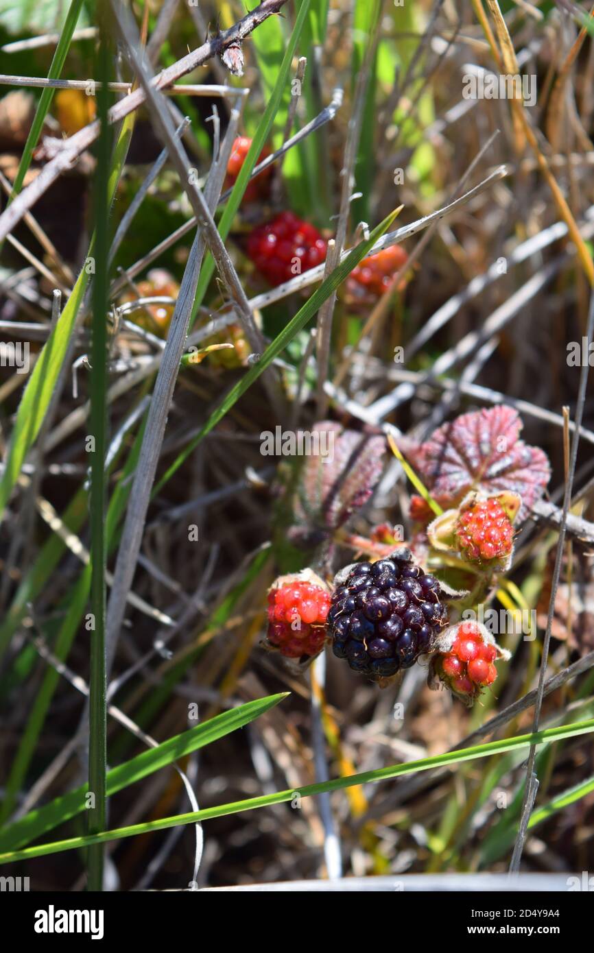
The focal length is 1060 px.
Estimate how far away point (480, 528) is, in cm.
14.9
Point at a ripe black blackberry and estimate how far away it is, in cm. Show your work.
Location: (385, 616)
Edges: (350, 665), (420, 567)
Span in pixels = √((420 − 350)² + (665 − 567)²) = 120 px
Actual span ≈ 1.6 cm
Depth = focal length × actual span ÷ span in pixels = 1060 × 1.6 ÷ 120 = 14.1 cm
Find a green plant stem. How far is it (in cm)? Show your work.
Location: (101, 465)
Edges: (94, 886), (101, 31)
Span in pixels = √((101 − 94)² + (886 − 31)²) = 855 px
Actual span ≈ 10.6 cm
Depth = focal length × actual span ÷ span in pixels = 1060 × 10.6 ÷ 855 = 13.1 cm
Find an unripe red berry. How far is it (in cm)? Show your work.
Location: (298, 615)
Edges: (293, 657), (305, 570)
Span in pixels = √((305 − 293)² + (657 − 570)²) = 88 px
Actual span ≈ 1.2 cm
Depth = focal length × actual span ÷ span in pixels = 1060 × 1.2 ÷ 88 = 14.5 cm
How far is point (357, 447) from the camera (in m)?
0.174
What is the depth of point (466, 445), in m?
0.167
